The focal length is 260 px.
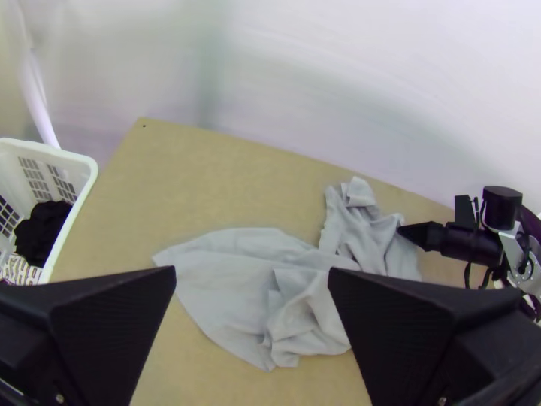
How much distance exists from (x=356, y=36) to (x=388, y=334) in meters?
0.500

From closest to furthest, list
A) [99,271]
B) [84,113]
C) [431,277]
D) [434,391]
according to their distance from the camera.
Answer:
[434,391], [99,271], [431,277], [84,113]

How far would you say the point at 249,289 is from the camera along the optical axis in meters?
0.358

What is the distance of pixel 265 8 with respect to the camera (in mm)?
372

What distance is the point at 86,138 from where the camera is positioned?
633 millimetres

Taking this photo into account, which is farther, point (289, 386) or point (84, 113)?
point (84, 113)

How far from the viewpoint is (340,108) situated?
1.750ft

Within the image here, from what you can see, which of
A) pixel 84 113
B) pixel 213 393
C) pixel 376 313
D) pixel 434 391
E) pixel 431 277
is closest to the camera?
pixel 434 391

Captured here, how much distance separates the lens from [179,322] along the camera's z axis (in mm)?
306

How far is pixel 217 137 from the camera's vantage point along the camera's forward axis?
0.509 metres

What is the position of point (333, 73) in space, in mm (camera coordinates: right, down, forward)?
(133, -263, 471)

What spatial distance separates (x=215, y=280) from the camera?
1.152ft

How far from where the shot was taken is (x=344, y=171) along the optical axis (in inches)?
21.60

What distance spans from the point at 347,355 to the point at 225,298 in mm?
206

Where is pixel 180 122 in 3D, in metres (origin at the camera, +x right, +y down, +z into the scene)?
(-0.221, -0.204, 0.599)

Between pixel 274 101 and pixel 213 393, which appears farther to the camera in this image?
pixel 274 101

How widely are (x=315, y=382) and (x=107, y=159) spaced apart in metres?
0.817

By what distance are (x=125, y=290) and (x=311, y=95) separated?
0.539 metres

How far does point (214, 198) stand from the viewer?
428mm

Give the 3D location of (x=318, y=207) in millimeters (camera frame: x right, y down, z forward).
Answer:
(88, 7, 473)

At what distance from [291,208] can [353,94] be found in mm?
285

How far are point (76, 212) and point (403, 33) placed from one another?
26.52 inches

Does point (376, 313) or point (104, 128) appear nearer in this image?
point (376, 313)
